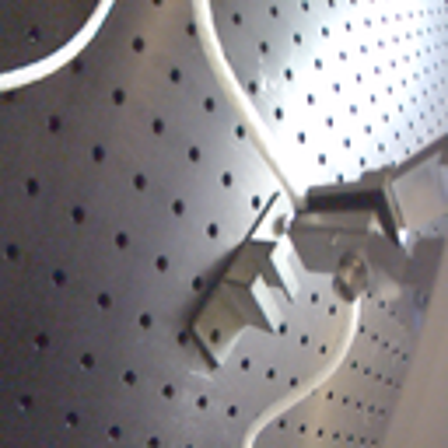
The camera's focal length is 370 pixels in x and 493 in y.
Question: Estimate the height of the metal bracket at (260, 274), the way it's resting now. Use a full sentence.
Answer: In this pose, the height of the metal bracket at (260, 274) is 2.9 cm.

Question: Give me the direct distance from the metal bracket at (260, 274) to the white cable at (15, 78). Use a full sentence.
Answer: The metal bracket at (260, 274) and the white cable at (15, 78) are 15.9 cm apart.

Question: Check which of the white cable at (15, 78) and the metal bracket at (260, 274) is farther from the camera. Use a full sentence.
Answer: Comparing the white cable at (15, 78) with the metal bracket at (260, 274), the object at greater depth is the metal bracket.

